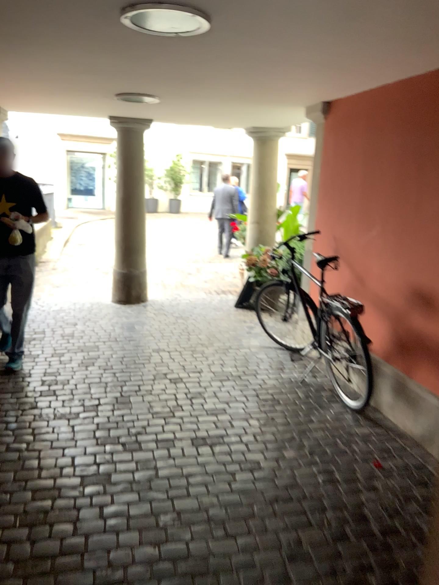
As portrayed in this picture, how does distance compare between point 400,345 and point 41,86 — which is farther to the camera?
point 41,86

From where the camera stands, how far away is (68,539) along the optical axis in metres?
1.97

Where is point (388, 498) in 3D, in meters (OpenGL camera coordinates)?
(0.82, -1.02, -2.36)

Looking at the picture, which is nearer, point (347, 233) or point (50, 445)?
point (50, 445)

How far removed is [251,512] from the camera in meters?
2.21

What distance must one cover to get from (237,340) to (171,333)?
26.0 inches

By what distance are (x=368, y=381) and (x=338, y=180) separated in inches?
68.5

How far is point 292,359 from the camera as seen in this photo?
4.31 metres

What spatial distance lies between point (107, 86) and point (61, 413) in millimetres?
2438

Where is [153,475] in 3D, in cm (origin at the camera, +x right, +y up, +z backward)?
(-33, -95, -245)

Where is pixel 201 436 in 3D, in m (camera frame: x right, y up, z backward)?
(-0.10, -0.88, -2.86)

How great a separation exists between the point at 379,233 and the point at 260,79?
4.23 ft

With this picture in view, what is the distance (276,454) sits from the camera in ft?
8.90

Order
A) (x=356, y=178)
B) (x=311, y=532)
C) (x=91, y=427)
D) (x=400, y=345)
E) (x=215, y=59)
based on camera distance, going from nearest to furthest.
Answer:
1. (x=311, y=532)
2. (x=215, y=59)
3. (x=91, y=427)
4. (x=400, y=345)
5. (x=356, y=178)

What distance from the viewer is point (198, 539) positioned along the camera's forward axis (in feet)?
6.63

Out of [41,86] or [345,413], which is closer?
[345,413]

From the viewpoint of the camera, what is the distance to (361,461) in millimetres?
2686

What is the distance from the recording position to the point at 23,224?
3.55 meters

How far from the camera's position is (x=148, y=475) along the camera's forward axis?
2453 millimetres

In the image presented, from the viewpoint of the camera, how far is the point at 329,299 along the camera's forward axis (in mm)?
3586

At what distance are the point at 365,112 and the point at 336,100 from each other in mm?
482

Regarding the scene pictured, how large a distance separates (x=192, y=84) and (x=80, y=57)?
2.89 feet

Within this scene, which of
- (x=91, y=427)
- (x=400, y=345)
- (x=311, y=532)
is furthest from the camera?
(x=400, y=345)
